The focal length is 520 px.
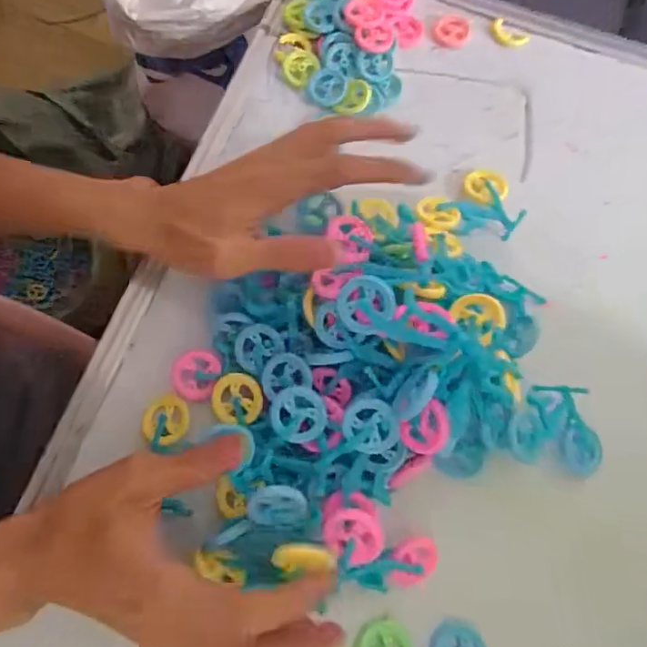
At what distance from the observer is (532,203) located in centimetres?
39.4

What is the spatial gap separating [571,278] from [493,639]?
0.745ft

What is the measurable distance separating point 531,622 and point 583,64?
0.398 metres

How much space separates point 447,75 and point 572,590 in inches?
14.07

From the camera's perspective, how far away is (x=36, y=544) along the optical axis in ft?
0.828

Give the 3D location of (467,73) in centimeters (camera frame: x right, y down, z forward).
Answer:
(11.3, -20.0, 41.1)

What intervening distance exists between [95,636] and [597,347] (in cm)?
35.7

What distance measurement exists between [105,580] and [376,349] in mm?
171

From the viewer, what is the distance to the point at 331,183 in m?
0.276

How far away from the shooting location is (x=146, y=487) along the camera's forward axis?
259 mm

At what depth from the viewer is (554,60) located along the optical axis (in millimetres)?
429

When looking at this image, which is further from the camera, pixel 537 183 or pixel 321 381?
pixel 537 183

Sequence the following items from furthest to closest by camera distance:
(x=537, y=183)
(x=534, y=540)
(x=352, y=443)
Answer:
(x=537, y=183), (x=534, y=540), (x=352, y=443)

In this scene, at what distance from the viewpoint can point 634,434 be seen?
384 millimetres

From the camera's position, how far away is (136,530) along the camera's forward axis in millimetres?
251

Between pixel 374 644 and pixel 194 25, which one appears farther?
pixel 194 25

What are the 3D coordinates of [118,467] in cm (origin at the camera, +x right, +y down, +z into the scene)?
(-10.4, 7.1, 26.5)

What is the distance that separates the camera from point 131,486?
0.851 ft

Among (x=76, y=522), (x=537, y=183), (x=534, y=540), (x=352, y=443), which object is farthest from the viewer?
(x=537, y=183)

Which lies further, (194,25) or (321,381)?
(194,25)

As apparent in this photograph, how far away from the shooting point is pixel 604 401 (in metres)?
0.384

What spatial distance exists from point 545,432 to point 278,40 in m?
0.334

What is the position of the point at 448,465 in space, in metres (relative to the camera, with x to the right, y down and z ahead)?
(0.072, 0.082, 0.344)
